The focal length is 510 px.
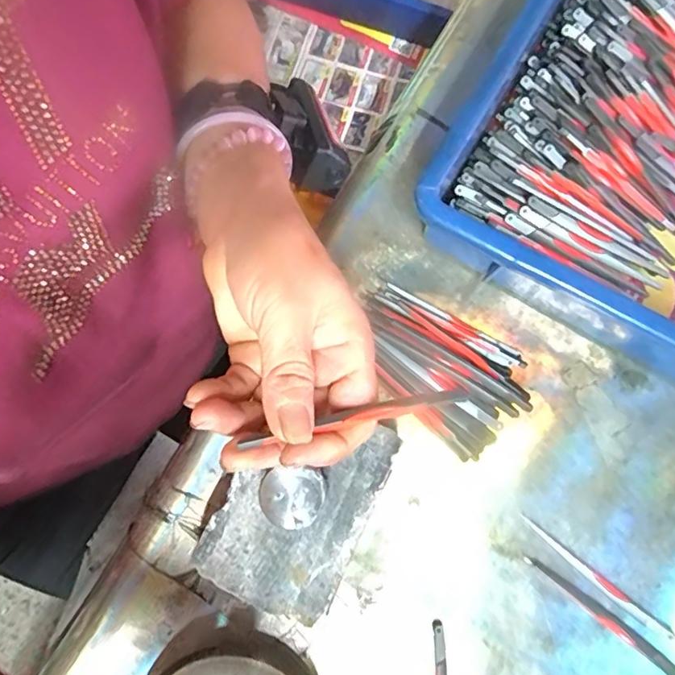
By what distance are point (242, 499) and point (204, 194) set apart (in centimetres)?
16.7

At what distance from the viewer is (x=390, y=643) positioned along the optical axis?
0.309 metres

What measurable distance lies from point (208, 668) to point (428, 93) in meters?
0.412

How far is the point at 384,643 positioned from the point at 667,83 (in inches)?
15.78

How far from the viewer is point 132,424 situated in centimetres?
37.6

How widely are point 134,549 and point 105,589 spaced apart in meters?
0.028

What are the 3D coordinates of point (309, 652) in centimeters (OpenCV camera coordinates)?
(-1.6, 18.7, 30.8)

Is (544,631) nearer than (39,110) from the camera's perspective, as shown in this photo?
No

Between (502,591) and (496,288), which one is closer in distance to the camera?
(502,591)

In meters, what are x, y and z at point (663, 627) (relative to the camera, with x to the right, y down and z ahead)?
(0.198, 0.176, 0.313)

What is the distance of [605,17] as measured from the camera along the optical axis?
0.341 meters

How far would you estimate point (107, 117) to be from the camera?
21.7 centimetres

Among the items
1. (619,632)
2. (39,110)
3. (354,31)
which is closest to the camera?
(39,110)

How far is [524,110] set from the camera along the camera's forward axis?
336 millimetres

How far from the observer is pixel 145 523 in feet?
1.067

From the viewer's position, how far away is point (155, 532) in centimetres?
32.0

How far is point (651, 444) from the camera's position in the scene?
1.103 feet

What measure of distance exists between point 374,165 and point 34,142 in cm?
22.8

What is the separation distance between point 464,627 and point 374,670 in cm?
5.9

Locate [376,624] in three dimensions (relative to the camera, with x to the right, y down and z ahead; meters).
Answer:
(0.024, 0.173, 0.311)

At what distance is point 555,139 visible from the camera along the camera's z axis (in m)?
0.325

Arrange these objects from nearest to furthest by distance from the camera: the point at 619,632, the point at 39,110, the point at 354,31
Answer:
the point at 39,110 < the point at 619,632 < the point at 354,31

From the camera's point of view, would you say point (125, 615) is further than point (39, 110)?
Yes
